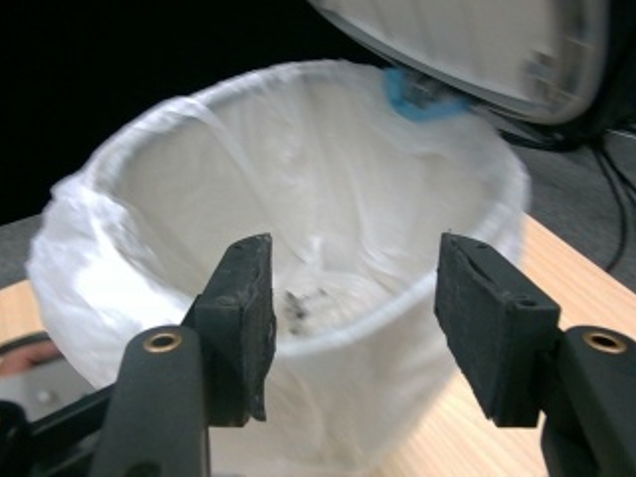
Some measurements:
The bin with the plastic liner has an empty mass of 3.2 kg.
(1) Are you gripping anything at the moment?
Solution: No, my gripper is open with nothing between its fingers.
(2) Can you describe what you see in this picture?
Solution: My open gripper is in front of a round bin lined with a thin white plastic bag, standing on a light wood-look surface with some dark cables off to the right.
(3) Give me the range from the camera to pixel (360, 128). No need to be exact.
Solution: 0.30 m or so.
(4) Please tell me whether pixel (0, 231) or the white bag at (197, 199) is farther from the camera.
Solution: Pixel (0, 231) is more distant.
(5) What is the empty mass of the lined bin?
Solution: 3.2 kg
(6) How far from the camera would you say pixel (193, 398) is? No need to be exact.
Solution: About 0.06 m from the camera.
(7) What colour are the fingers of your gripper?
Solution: Black or dark grey
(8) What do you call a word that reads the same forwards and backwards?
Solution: A word that reads the same in both directions is called a palindrome.
